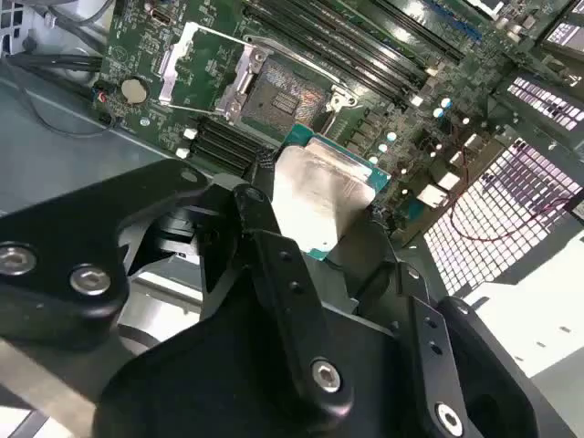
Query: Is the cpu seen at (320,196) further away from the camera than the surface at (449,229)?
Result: No
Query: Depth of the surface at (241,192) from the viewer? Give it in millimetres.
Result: 110 mm
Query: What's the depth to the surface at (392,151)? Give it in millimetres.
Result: 322 mm
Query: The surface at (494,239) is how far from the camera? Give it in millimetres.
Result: 253 mm
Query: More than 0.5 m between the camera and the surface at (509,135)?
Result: No
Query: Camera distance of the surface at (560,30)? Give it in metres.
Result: 0.251 m
